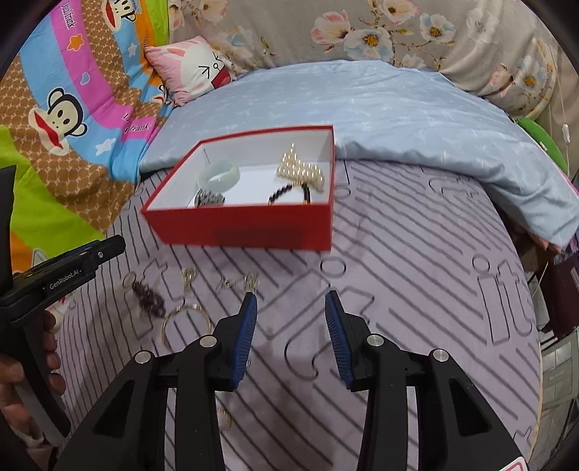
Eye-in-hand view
Q1. What's the depth to point (222,338)? Give it in inches. Use a full sentence.
A1. The estimated depth of point (222,338) from the camera is 3.2 inches.

Q2. I'd like the distance from the camera to point (364,304). Give it in inches. Use a full sentence.
A2. Point (364,304) sits 7.5 inches from the camera.

Q3. Point (366,325) vs point (125,96): is the first one nearer the camera?
A3. yes

Q4. If I drew a straight line from point (222,338) to point (270,234), how long would it be? Give it in inches. Use a full sentence.
A4. distance from point (222,338) to point (270,234) is roughly 5.9 inches

